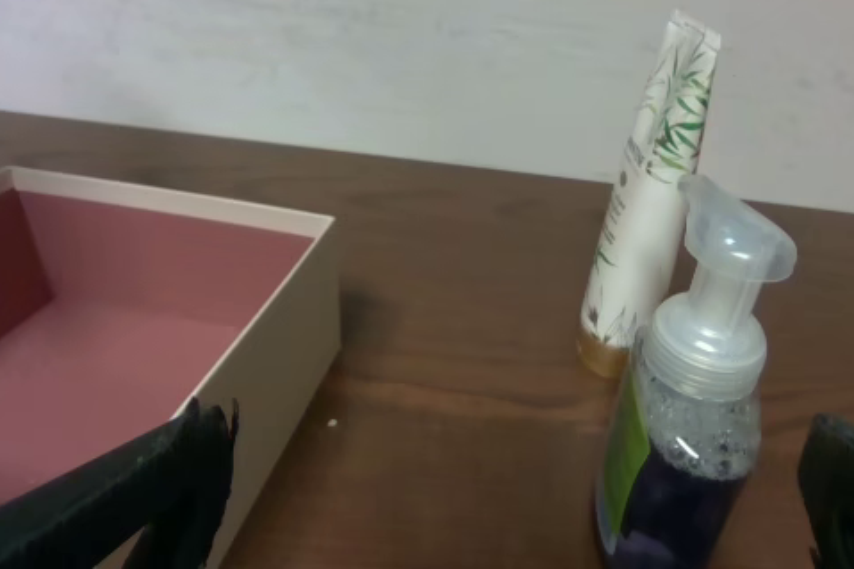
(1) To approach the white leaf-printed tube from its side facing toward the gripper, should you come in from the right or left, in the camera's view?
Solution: left
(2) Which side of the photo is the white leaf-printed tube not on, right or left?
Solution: left
